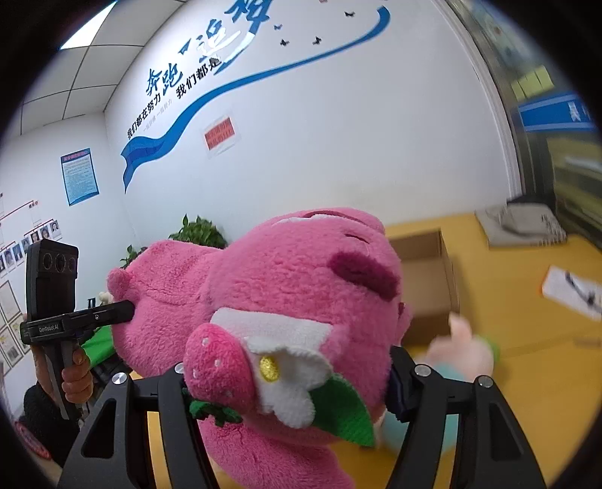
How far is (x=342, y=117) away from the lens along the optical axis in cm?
87.4

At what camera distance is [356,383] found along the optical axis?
0.234ft

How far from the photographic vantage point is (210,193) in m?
1.351

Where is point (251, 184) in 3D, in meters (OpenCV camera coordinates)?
(-0.281, -0.413, 1.208)

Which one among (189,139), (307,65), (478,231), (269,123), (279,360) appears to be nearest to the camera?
(279,360)

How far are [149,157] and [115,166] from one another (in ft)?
2.740

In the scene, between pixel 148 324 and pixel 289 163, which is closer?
pixel 148 324

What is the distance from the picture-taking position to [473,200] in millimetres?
790

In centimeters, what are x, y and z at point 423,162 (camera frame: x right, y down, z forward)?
(51.4, -41.2, 82.4)

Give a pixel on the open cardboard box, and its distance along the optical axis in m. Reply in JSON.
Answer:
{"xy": [425, 263], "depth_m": 0.576}

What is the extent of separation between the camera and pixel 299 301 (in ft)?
0.257

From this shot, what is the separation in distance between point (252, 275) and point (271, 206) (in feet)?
3.867

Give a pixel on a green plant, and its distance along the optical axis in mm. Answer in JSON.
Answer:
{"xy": [196, 233], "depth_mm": 1340}

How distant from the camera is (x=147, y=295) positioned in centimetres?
14.9

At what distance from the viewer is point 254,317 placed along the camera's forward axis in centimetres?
7.7

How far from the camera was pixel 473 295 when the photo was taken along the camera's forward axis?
1.284 feet

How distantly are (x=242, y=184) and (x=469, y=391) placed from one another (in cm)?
132.4

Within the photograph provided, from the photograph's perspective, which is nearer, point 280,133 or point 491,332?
point 491,332

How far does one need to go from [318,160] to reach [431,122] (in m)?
0.551
